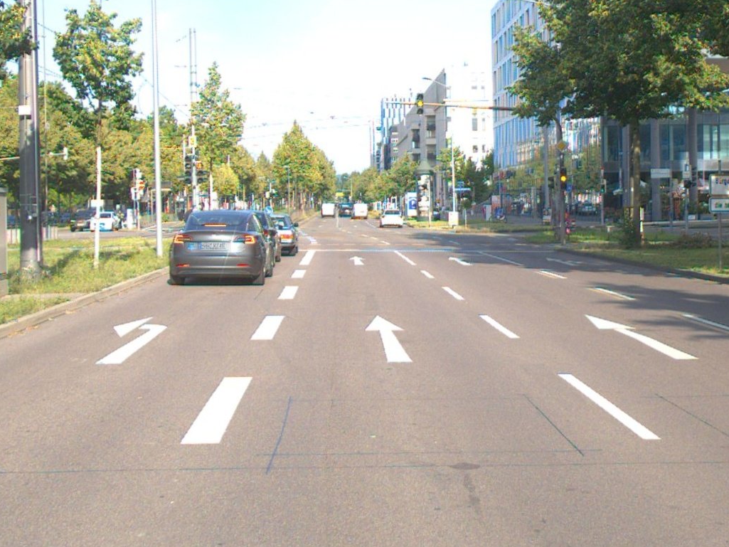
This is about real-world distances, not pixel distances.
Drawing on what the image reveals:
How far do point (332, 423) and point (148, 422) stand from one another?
134cm

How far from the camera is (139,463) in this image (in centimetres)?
717

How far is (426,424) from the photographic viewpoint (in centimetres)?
848

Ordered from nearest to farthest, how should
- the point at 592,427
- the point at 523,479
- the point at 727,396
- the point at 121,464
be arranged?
the point at 523,479
the point at 121,464
the point at 592,427
the point at 727,396

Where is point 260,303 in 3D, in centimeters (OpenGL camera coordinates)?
(-179, -49, -2018)

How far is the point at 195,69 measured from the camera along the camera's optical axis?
165 feet

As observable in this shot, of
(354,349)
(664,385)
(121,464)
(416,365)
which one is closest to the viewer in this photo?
(121,464)

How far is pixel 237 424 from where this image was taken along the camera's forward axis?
8.59 m

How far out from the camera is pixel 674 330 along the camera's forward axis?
49.7 feet

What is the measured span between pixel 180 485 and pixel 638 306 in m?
13.6

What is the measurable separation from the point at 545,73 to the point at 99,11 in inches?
733

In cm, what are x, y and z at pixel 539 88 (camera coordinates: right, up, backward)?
(593, 596, -3837)

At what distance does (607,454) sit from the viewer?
735 cm

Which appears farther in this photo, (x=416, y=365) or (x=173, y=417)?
(x=416, y=365)

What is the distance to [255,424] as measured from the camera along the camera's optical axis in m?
8.46

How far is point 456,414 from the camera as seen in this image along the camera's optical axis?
8.86 metres

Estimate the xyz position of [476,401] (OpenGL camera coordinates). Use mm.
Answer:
(921, -1004, -9479)

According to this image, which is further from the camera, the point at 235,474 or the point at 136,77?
the point at 136,77

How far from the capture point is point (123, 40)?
83.5 ft

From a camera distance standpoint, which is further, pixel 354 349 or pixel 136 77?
pixel 136 77

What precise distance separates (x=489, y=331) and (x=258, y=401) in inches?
245

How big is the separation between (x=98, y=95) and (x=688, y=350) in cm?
1565

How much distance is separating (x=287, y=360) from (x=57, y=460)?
5.13 meters
